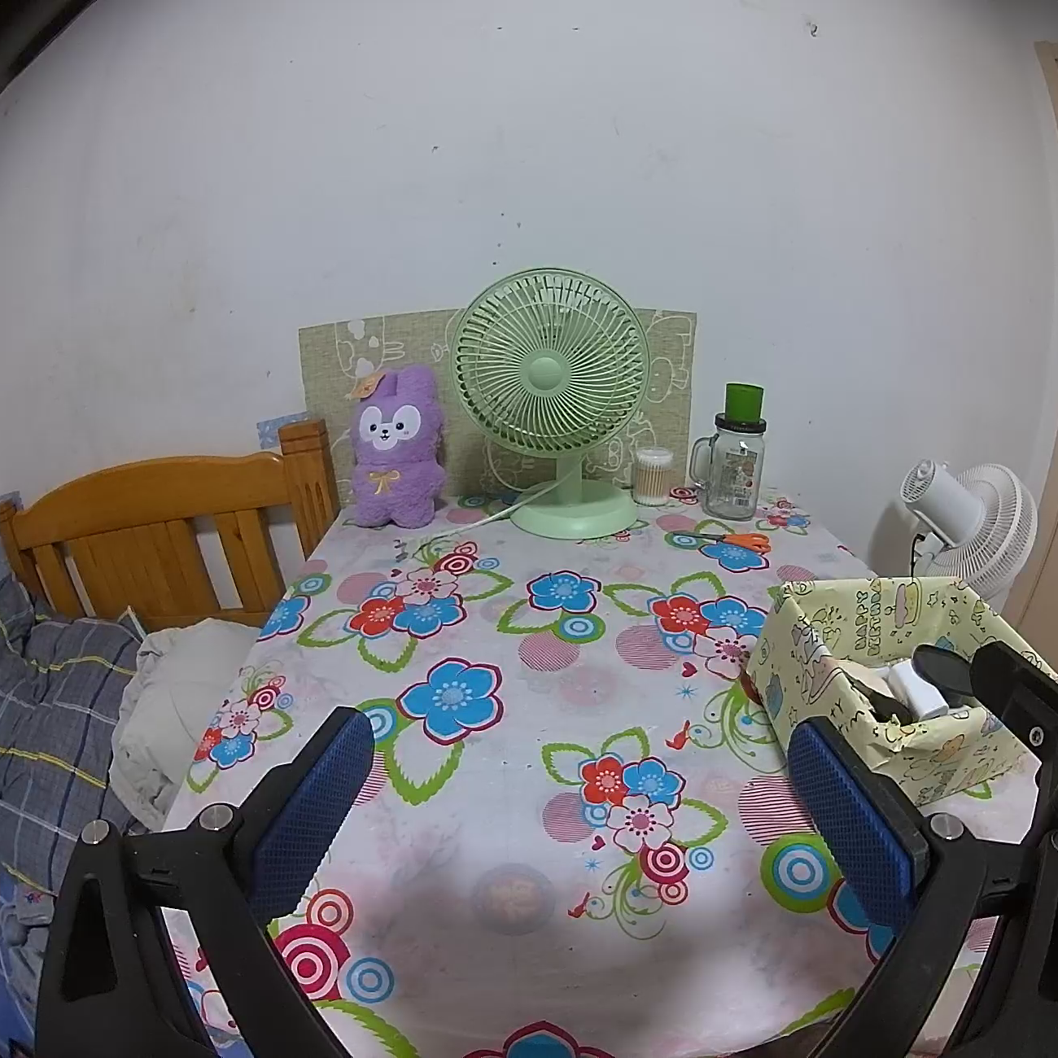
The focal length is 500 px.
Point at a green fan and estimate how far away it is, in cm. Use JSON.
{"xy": [552, 351], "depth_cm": 47.6}
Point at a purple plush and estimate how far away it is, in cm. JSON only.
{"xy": [398, 479], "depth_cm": 62.7}
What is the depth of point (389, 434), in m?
0.62
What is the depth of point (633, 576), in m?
0.55
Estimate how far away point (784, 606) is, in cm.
32.5
